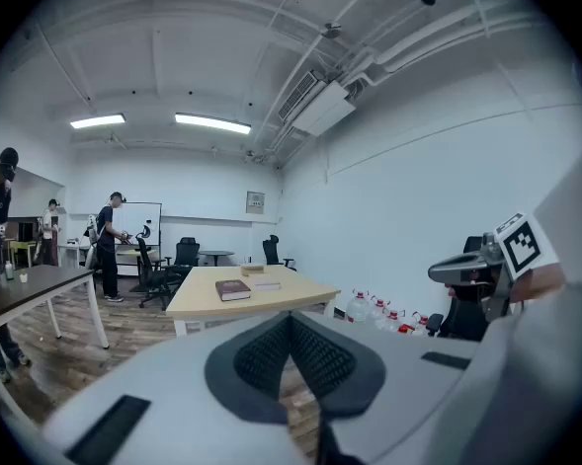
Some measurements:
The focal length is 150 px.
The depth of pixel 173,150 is 2.66 m.
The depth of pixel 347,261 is 1.93 m.
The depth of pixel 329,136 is 2.29 m.
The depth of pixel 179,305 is 0.54 m.
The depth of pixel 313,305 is 2.27 m.
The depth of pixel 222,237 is 3.31 m.
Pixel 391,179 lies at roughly 1.41 m from the camera.
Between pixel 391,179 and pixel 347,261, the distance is 1.15 m.
